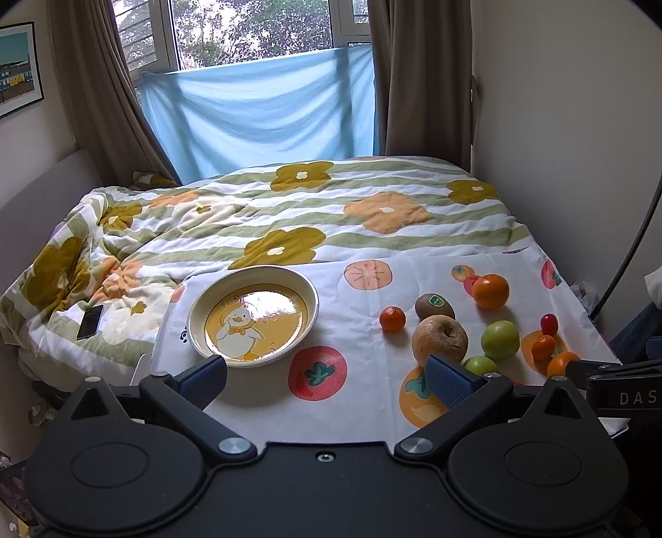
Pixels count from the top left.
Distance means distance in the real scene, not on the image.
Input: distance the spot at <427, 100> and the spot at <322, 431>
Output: 158.7 cm.
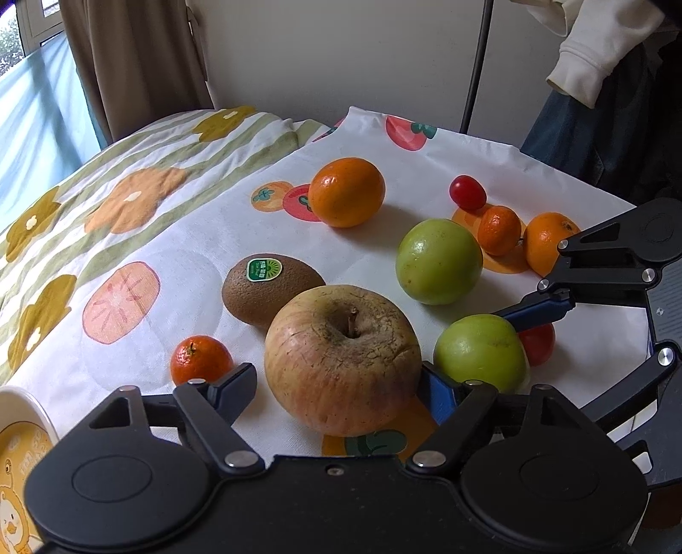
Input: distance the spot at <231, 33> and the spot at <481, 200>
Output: 118.1 cm.
